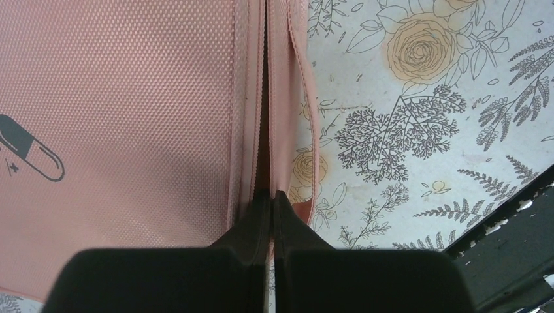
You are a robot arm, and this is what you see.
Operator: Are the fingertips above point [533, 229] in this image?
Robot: yes
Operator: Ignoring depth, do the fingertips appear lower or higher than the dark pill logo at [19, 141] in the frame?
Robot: lower
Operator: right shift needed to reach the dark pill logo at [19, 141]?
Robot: no
